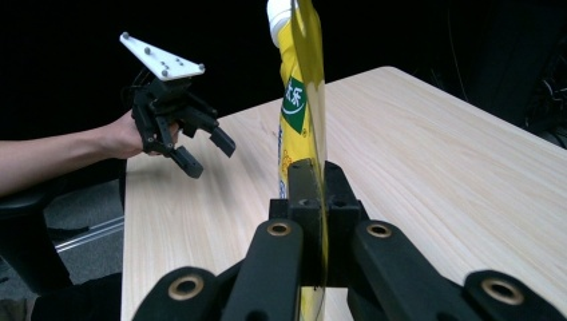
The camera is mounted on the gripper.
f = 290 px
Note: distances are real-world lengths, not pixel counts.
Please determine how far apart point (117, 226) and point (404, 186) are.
~125 centimeters
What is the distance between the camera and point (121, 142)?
I'd estimate 40 centimeters.
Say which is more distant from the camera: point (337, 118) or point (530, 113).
It's point (530, 113).
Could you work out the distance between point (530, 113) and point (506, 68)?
About 23 centimeters apart.
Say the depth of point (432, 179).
Estimated at 39 centimeters.
